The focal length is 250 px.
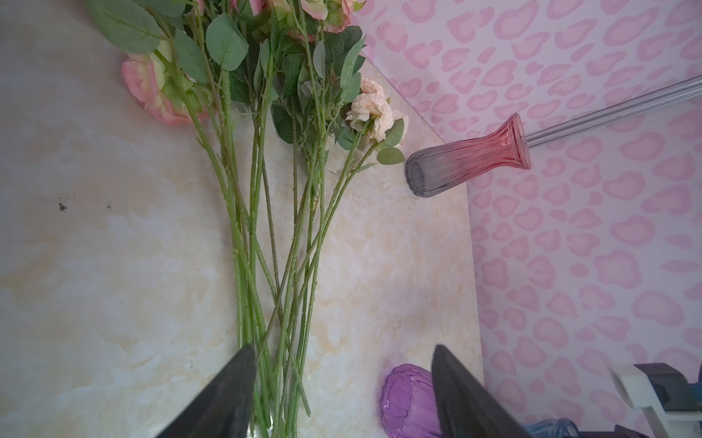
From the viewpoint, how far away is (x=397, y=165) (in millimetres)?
543

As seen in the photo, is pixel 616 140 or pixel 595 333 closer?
pixel 595 333

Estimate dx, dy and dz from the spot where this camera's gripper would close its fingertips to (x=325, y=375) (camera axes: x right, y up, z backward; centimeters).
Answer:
(-2.1, -14.1, -22.8)

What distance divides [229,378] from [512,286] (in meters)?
0.879

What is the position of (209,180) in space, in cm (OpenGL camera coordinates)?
(-14.0, 3.8, -25.9)

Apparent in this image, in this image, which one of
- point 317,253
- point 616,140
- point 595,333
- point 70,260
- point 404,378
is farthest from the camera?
point 616,140

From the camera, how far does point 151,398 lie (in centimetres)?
20.0

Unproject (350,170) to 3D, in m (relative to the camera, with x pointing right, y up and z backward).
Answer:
(0.014, 0.078, -0.422)

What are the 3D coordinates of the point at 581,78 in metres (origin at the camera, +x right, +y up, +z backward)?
(0.576, 0.315, -0.588)

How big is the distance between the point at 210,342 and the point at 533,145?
962 mm

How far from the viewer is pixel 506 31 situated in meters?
0.500

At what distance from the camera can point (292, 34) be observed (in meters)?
0.307

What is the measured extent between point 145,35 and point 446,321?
66.9 centimetres

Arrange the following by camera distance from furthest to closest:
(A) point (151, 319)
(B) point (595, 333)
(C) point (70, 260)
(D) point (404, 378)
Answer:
1. (B) point (595, 333)
2. (D) point (404, 378)
3. (A) point (151, 319)
4. (C) point (70, 260)

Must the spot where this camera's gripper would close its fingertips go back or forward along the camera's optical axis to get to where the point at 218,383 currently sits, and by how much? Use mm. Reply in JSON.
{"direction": "back", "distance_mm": 21}

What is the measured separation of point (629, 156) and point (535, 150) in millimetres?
201

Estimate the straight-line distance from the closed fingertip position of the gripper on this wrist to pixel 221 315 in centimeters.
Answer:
19.8

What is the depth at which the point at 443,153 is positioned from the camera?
0.507 meters

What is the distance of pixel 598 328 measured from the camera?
60.1cm

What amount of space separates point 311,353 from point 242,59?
12.77 inches

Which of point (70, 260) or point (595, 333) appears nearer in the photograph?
point (70, 260)

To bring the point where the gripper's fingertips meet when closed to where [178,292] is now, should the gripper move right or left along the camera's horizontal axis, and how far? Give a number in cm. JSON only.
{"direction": "left", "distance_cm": 14.8}

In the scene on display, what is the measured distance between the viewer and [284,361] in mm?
268

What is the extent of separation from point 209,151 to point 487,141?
0.464 metres

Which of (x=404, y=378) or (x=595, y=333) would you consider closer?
(x=404, y=378)

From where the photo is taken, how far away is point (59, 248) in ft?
0.586

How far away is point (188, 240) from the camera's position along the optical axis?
237 millimetres
